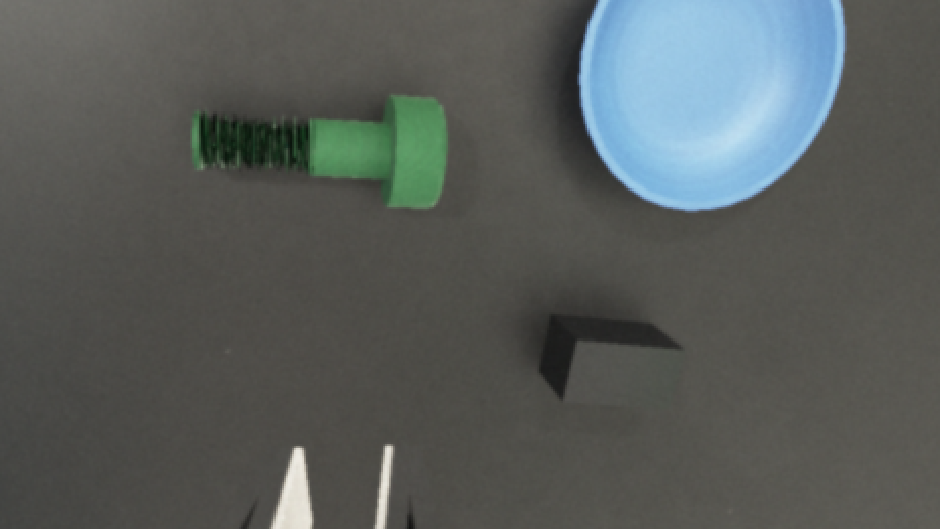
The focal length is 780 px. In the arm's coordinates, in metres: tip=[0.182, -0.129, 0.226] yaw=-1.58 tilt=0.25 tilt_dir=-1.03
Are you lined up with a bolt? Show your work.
Bolt: at (339, 148)
Spot straight below the gripper: (294, 179)
Error right in the picture ~ 0.015 m
Error up in the picture ~ 0.014 m
Picture right, in the arm's axes = (cos(yaw), sin(yaw)) = (cos(-1.58), sin(-1.58)) = (-0.009, -1.000)
Picture up, in the arm's axes = (-sin(yaw), cos(yaw)) = (1.000, -0.009)
Move = error right * picture right + error up * picture up = 0.015 * (-0.009, -1.000) + 0.014 * (1.000, -0.009) = (0.014, -0.015) m
Target = tip + move = (0.182, -0.129) + (0.014, -0.015) = (0.196, -0.144) m
Distance to move = sqrt(0.014**2 + (-0.015)**2) = 0.021 m
Lined up (within 0.02 m)? 0.021 >= 0.02, so no
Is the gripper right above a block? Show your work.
Block: at (610, 361)
Spot straight below the gripper: (294, 179)
Error right in the picture ~ 0.116 m
Error up in the picture ~ -0.074 m
Picture right, in the arm's axes = (cos(yaw), sin(yaw)) = (cos(-1.58), sin(-1.58)) = (-0.009, -1.000)
Picture up, in the arm's axes = (-sin(yaw), cos(yaw)) = (1.000, -0.009)
Move = error right * picture right + error up * picture up = 0.116 * (-0.009, -1.000) + (-0.074) * (1.000, -0.009) = (-0.075, -0.115) m
Target = tip + move = (0.182, -0.129) + (-0.075, -0.115) = (0.107, -0.244) m
Distance to move = sqrt((-0.075)**2 + (-0.115)**2) = 0.137 m
Lined up (within 0.02 m)? 0.137 >= 0.02, so no
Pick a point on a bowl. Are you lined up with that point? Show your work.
Bowl: at (712, 61)
Spot straight below the gripper: (294, 179)
Error right in the picture ~ 0.163 m
Error up in the picture ~ 0.036 m
Picture right, in the arm's axes = (cos(yaw), sin(yaw)) = (cos(-1.58), sin(-1.58)) = (-0.009, -1.000)
Picture up, in the arm's axes = (-sin(yaw), cos(yaw)) = (1.000, -0.009)
Move = error right * picture right + error up * picture up = 0.163 * (-0.009, -1.000) + 0.036 * (1.000, -0.009) = (0.035, -0.163) m
Target = tip + move = (0.182, -0.129) + (0.035, -0.163) = (0.217, -0.292) m
Distance to move = sqrt(0.035**2 + (-0.163)**2) = 0.167 m
Lined up (within 0.02 m)? 0.167 >= 0.02, so no
